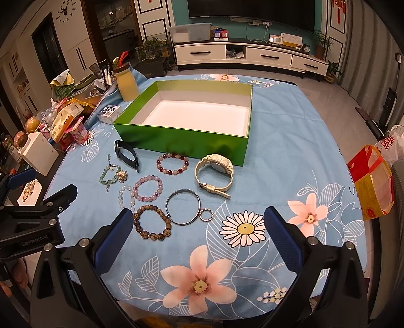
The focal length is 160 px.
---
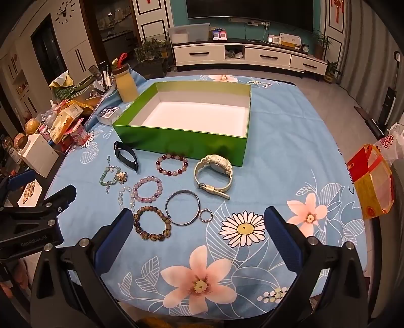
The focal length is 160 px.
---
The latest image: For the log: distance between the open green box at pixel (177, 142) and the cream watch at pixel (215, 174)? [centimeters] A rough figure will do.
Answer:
approx 9cm
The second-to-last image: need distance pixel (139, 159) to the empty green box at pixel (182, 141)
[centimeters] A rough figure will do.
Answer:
Approximately 11cm.
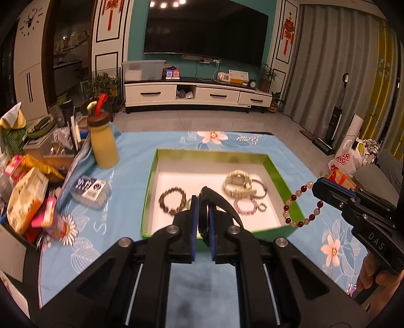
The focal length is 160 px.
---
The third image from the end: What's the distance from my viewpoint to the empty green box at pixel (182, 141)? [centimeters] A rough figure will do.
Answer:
28cm from the camera.
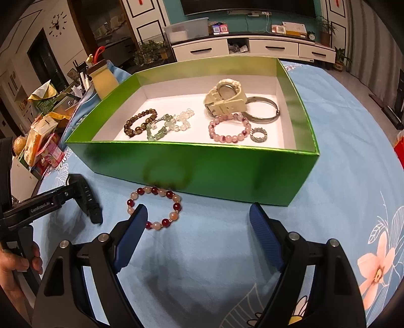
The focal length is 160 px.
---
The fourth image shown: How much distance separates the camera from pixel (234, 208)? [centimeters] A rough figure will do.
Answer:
Pixel (234, 208) sits about 14cm away.
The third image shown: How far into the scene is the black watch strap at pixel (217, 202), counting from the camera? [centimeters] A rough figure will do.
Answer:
Looks like 11cm.
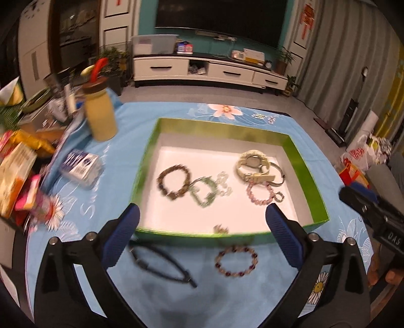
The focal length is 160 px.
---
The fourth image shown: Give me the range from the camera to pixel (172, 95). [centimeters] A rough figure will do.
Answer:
Its depth is about 29cm.
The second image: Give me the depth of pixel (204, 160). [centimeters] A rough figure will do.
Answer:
Pixel (204, 160) sits about 26cm away.
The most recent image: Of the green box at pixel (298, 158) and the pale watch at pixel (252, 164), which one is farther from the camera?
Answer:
The pale watch is more distant.
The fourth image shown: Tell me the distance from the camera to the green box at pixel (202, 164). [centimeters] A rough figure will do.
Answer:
It's roughly 10cm from the lens.
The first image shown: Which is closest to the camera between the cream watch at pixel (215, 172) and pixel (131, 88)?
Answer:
The cream watch at pixel (215, 172) is in front.
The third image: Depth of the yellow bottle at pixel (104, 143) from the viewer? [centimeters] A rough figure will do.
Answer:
33cm, roughly.
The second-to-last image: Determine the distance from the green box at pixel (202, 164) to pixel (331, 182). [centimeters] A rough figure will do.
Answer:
Roughly 14cm in a straight line.
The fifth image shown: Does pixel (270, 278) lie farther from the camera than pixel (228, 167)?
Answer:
No.
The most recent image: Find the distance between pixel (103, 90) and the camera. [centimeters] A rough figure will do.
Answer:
Roughly 25cm.
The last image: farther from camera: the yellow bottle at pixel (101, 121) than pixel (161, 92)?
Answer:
No.
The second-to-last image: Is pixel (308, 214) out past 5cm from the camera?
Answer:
Yes.
